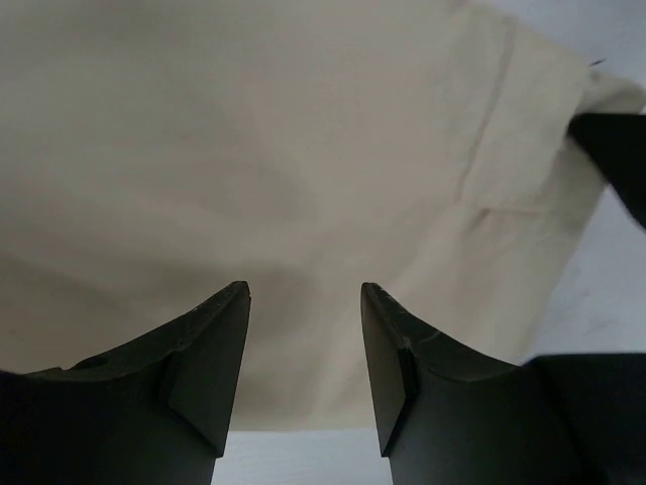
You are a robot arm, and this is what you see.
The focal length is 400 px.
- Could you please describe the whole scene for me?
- A large piece of beige fabric with soft wrinkles and a few seam-like lines is spread over a pale surface. Two dark gripper fingers reach in from the bottom of the view, and another dark object touches the fabric at the right edge. The lighting is rather dim.
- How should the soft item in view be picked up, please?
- Pinch an edge gently and lift slowly.
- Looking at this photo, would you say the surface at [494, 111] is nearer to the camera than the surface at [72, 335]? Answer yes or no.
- No
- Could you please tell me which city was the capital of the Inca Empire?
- The capital of the Inca Empire was Cusco.
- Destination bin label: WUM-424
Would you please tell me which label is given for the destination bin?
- The destination bin label is WUM-424.
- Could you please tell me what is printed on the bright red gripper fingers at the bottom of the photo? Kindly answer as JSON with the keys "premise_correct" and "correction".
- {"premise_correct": false, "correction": "The gripper fingers are black or dark grey, not bright red, and no print is visible on them."}
